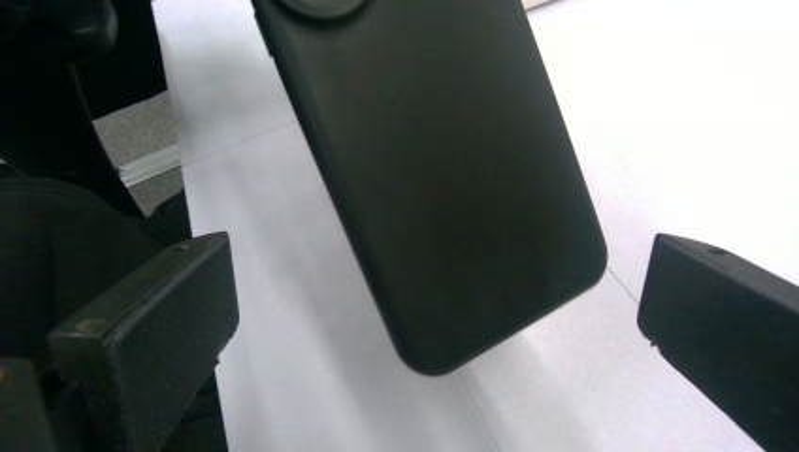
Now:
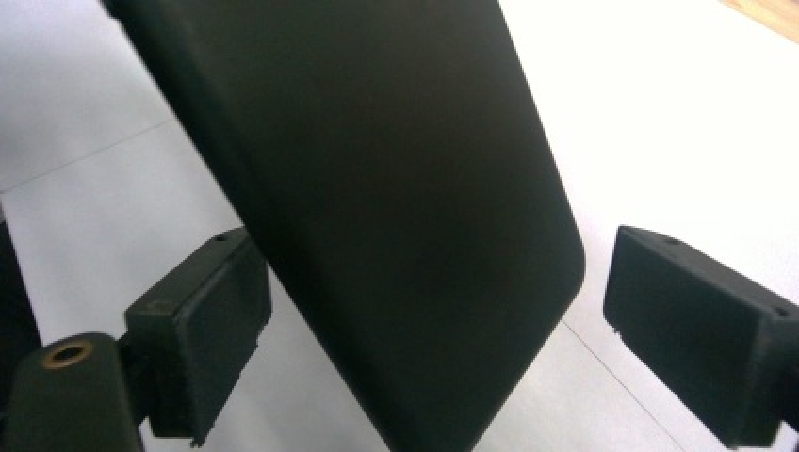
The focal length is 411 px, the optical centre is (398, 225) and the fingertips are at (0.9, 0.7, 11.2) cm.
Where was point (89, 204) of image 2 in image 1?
[240, 182]
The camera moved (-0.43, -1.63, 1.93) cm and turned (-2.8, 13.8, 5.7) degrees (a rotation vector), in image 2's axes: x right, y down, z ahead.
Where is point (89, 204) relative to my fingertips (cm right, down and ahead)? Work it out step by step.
Match in image 1: (240, 182)
Lens distortion: small
Corrected for the turn = (240, 182) rotated by (2.8, -13.8, -5.7) degrees = (105, 178)
Shift in y = 178 - 204 = -26 px
Pixels from centre = 178 - 225 = -47 px
Depth = (focal length * move down - pixels from centre * move ahead) / shift = (411 * (-1.63) - (-47) * 1.93) / (-26) = (-669.93 - (-90.71)) / (-26) = -579.22 / (-26) = 22.3 cm
Right of the camera: about -17.0 cm
Down from the camera: about -1.2 cm
Offset = (right, down, depth) - fingertips = (-17.0, -1.2, 22.3) - (0.9, 0.7, 11.2) = (-17.9, -1.9, 11.1) cm
Between the fingers? no
